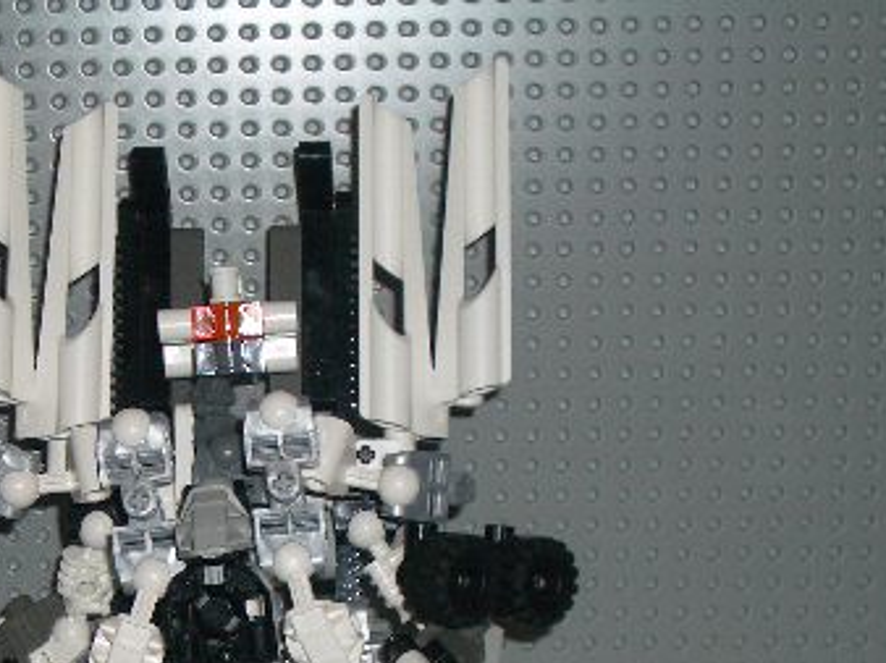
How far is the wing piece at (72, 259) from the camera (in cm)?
57.8
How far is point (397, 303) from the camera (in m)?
0.567
